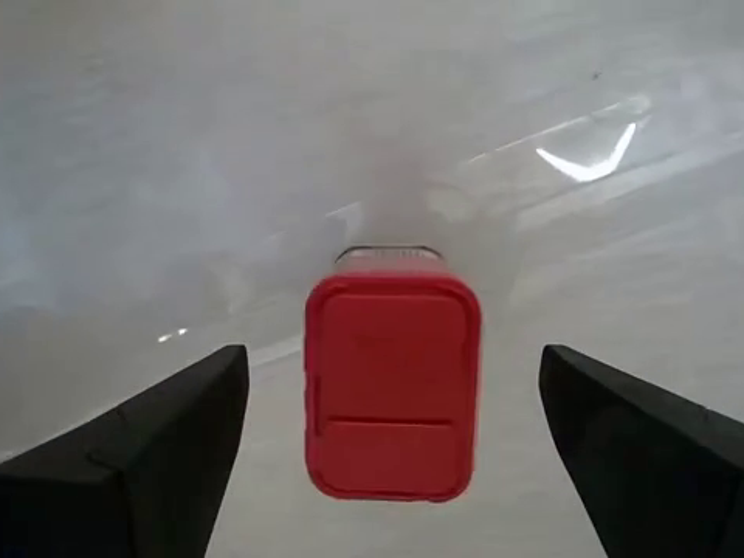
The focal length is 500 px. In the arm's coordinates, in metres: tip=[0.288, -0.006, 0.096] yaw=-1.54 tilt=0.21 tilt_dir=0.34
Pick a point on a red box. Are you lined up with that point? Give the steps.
Red box: at (392, 312)
Going straight down, the gripper lands at: (398, 347)
Error right in the picture ≈ -0.002 m
Error up in the picture ≈ 0.010 m
Picture right, in the arm's axes = (cos(yaw), sin(yaw)) = (cos(-1.54), sin(-1.54)) = (0.031, -1.000)
Picture up, in the arm's axes = (-sin(yaw), cos(yaw)) = (1.000, 0.031)
Move = error right · picture right + error up · picture up = -0.002 · (0.031, -1.000) + 0.010 · (1.000, 0.031) = (0.010, 0.002) m
Goal = tip + move = (0.288, -0.006) + (0.010, 0.002) = (0.298, -0.004) m
Distance to move = √(0.010² + 0.002²) = 0.010 m
Lined up (within 0.02 m)? 0.010 < 0.02, so yes
